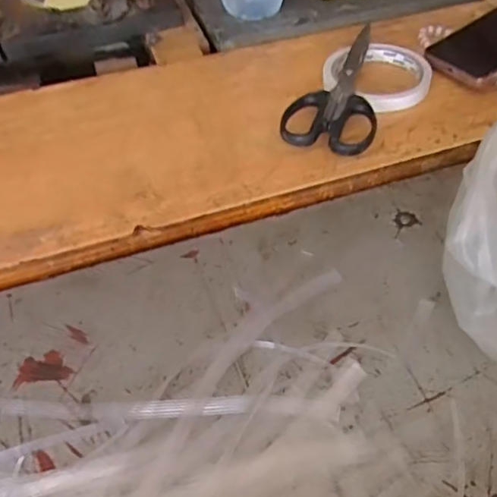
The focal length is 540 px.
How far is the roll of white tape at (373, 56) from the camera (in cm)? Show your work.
Edges: (323, 63), (429, 89)
Physical span parallel to the image plane ≈ 9.7 cm
Apparent span = √((429 - 323)² + (89 - 63)²) = 109 px
Depth = focal length · physical span / apparent span = 540 · 9.7 / 109 = 48.1 cm
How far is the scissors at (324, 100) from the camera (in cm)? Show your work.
Edges: (370, 40), (280, 136)
Physical span parallel to the image plane ≈ 11.5 cm
Apparent span = √((370 - 280)² + (136 - 40)²) = 132 px
Depth = focal length · physical span / apparent span = 540 · 11.5 / 132 = 47.0 cm
